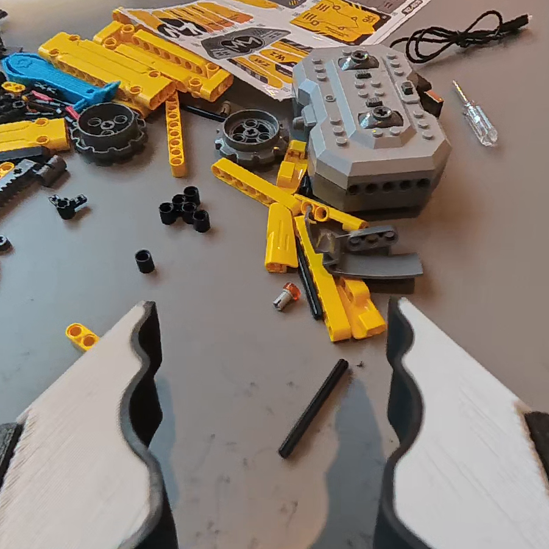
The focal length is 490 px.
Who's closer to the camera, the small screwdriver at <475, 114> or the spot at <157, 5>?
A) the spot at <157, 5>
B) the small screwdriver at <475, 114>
B)
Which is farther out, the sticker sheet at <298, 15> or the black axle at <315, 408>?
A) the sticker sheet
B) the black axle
A)
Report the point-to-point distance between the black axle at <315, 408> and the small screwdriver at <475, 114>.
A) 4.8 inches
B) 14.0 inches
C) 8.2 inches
C)
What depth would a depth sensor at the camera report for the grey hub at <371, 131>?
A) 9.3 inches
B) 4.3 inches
A)
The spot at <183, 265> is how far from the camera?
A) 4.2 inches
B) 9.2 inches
B)
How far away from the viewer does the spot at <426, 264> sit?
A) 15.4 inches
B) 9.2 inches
B)
